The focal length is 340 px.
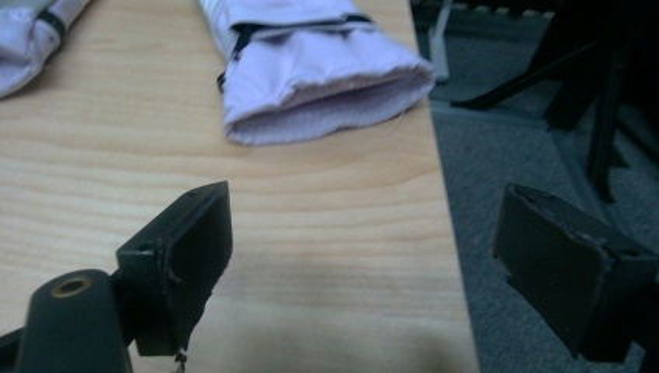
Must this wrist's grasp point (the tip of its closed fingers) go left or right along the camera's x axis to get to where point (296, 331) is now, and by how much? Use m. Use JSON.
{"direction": "left", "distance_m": 0.020}

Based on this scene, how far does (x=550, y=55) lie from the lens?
1157mm

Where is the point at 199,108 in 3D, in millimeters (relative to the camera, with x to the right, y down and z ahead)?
(-75, -45, 196)

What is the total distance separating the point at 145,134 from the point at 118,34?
0.129 metres

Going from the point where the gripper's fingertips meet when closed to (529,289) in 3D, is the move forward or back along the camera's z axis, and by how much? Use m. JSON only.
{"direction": "back", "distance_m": 0.032}

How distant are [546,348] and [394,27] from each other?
29.59 inches

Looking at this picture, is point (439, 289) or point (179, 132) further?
point (179, 132)

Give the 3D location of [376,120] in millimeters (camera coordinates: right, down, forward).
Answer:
(27, -37, 190)

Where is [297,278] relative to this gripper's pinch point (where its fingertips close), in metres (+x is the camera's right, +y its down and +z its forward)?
(-0.020, 0.028, 0.014)

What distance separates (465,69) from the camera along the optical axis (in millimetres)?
1449

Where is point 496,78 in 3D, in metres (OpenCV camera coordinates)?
(0.704, -0.453, 1.412)

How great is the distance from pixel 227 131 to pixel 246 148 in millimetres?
13

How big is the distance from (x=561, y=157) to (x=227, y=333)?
127.7 centimetres

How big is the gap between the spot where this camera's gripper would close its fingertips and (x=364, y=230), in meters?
0.033

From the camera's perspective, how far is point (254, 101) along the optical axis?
16.1 cm

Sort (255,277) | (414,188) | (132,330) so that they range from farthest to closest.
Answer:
(414,188) > (255,277) > (132,330)

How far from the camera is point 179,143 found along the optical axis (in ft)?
0.572

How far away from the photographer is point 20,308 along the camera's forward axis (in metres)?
0.107

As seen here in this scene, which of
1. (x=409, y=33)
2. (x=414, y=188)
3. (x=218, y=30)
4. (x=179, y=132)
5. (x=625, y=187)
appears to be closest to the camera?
(x=414, y=188)

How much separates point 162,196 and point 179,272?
95mm

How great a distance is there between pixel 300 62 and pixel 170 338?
14.2cm

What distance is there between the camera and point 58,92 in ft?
0.655

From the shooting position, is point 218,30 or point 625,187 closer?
point 218,30

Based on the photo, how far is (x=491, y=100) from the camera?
120.7 cm

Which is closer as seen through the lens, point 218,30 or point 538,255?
point 538,255

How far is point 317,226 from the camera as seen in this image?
143mm

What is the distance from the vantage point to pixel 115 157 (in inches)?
6.54
